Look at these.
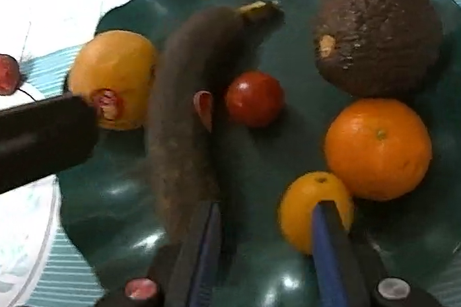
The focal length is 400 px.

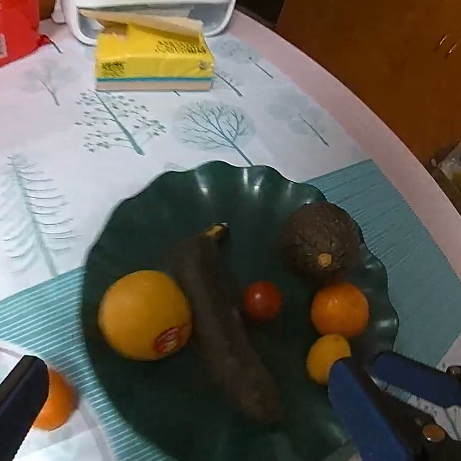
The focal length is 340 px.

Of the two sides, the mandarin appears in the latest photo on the left.
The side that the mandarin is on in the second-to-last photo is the right.
